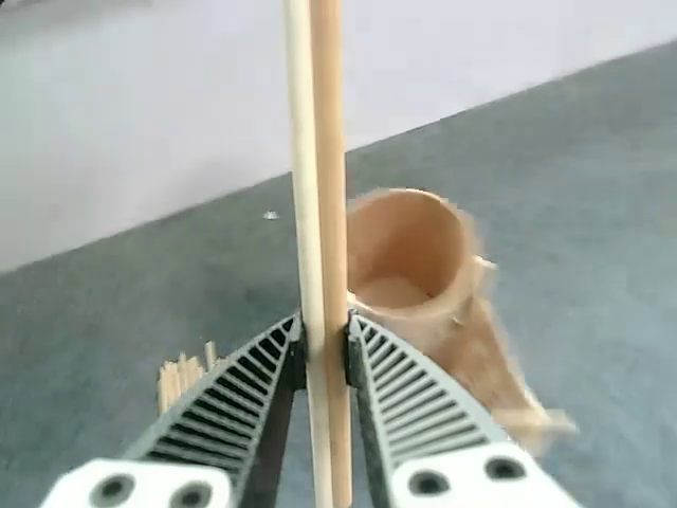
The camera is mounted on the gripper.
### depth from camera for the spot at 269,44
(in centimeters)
It's roughly 39.0 cm from the lens.

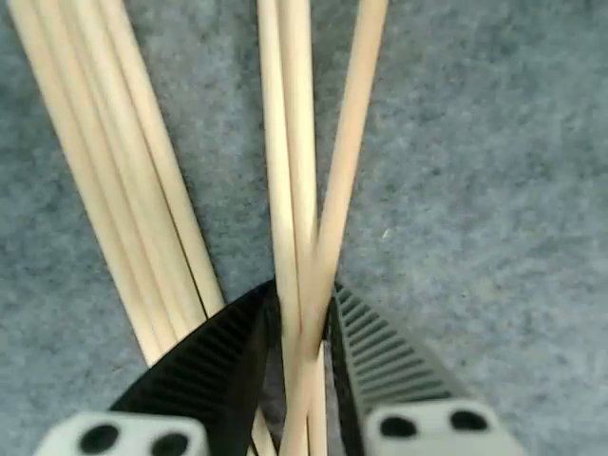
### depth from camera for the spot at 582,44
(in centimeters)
It's roughly 8.4 cm from the lens.

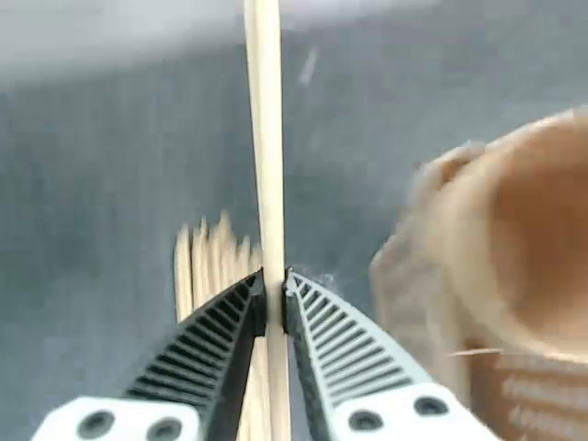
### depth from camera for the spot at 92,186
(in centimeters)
It's roughly 34.3 cm from the lens.

